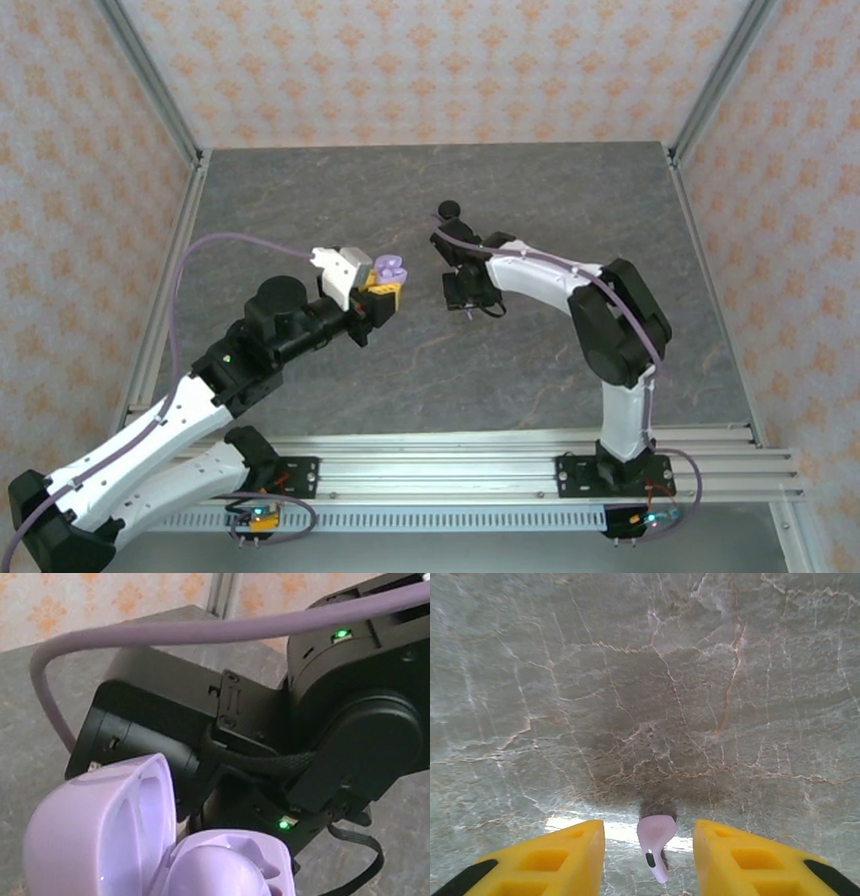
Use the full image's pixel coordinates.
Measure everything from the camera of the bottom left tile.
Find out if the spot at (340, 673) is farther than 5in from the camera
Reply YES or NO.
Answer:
YES.
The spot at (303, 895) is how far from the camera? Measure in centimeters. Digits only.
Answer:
45.0
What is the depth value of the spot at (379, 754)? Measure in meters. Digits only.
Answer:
0.182
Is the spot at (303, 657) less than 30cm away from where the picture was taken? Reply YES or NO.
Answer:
YES.
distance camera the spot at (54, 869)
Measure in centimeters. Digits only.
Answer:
6.1
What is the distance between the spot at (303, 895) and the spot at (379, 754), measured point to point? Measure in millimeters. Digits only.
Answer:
301
